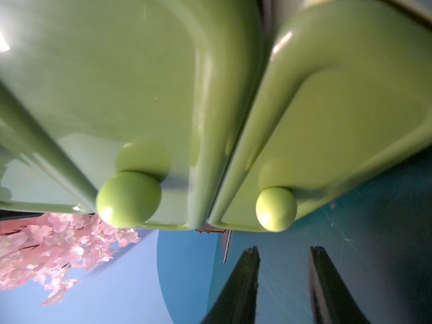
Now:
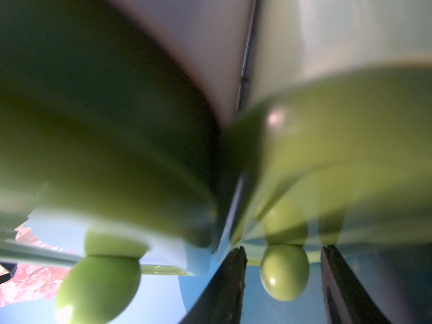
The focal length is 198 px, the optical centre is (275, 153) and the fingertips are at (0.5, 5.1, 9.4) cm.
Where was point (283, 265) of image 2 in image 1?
[275, 199]
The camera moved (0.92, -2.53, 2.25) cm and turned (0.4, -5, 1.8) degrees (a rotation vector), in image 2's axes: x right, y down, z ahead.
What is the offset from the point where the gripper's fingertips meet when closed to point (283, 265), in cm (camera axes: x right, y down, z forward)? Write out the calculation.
In image 1: (275, 199)
Lens distortion: small
Corrected for the turn = (275, 199) rotated by (-0.4, 5, -1.8) degrees = (294, 200)
Parallax in y = 200 - 265 = -65 px
Pixels from centre = 200 - 153 = 47 px
Depth = (focal length · move down - pixels from centre · move ahead) / parallax = (198 · (-2.53) - 47 · 2.25) / (-65) = (-500.94 - 105.75) / (-65) = -606.69 / (-65) = 9.3 cm
Right of the camera ≈ 0.4 cm
Down from the camera ≈ 4.9 cm
Offset = (right, down, depth) - fingertips = (0.4, 4.9, 9.3) - (0.5, 5.1, 9.4) = (-0.1, -0.2, -0.1) cm
Would closing now pinch that exact spot? yes
